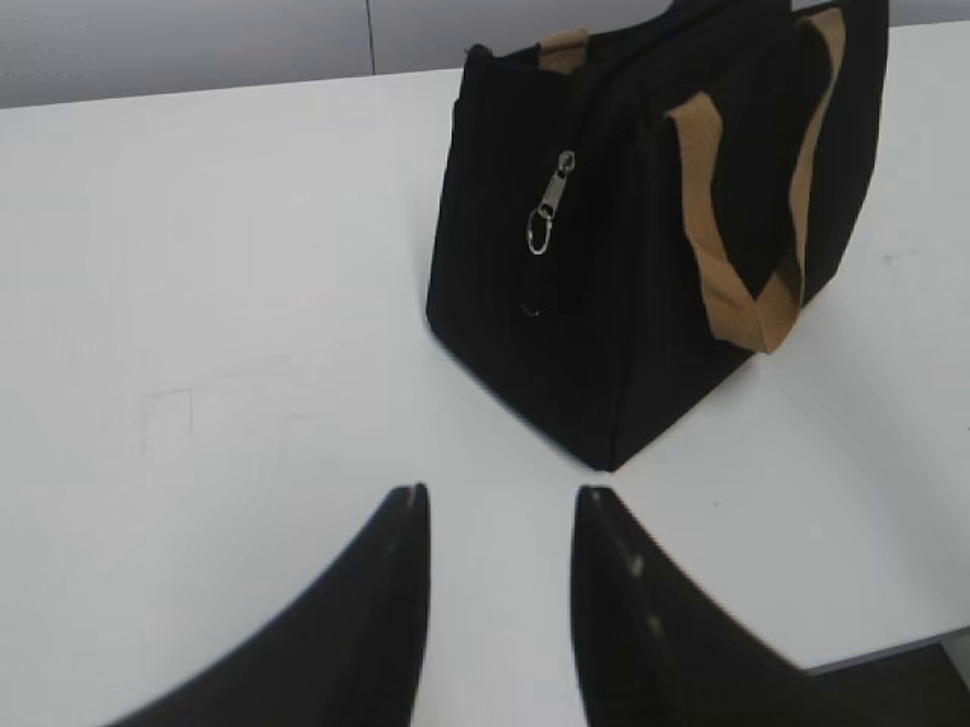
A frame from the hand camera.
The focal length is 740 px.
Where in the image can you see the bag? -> (607,318)
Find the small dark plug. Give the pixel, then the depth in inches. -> Not in frame.
